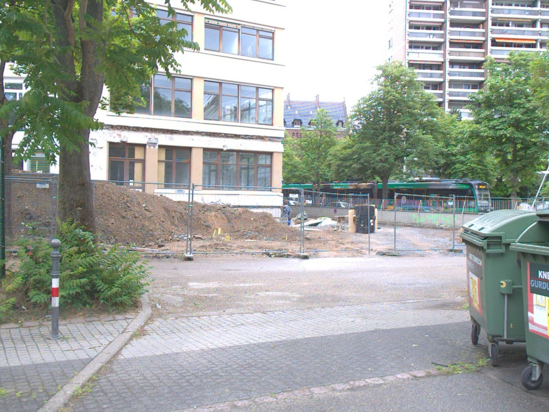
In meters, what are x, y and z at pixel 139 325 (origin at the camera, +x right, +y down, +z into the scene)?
(-1.63, 1.37, 7.05)

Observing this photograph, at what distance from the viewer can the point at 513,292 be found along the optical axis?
5.60m

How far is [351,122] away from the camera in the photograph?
48.2 metres

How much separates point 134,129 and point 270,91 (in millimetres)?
10529

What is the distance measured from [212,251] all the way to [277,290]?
6034 millimetres

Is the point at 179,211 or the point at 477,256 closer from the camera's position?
the point at 477,256

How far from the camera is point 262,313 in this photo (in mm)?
8310

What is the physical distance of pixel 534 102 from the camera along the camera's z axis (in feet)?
44.1

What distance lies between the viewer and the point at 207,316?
26.2ft

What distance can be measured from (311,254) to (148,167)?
19.3 m

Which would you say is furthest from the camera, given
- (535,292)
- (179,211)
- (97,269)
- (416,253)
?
(179,211)

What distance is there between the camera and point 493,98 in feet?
125

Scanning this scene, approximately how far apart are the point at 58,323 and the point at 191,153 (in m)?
30.0

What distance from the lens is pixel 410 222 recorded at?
4129 centimetres

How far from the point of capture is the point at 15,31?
21.8 ft

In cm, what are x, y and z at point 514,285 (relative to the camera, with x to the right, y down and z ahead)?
(231, 73, 555)

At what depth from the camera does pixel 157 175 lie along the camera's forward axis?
1397 inches

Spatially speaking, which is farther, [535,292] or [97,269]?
[97,269]

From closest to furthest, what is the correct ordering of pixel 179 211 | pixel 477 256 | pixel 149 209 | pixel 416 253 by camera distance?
pixel 477 256
pixel 416 253
pixel 149 209
pixel 179 211

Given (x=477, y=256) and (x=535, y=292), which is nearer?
(x=535, y=292)

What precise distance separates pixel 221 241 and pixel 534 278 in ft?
59.1

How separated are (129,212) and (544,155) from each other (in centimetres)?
2635

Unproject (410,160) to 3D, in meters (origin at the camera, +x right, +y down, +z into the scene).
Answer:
(10.86, -3.46, 45.83)
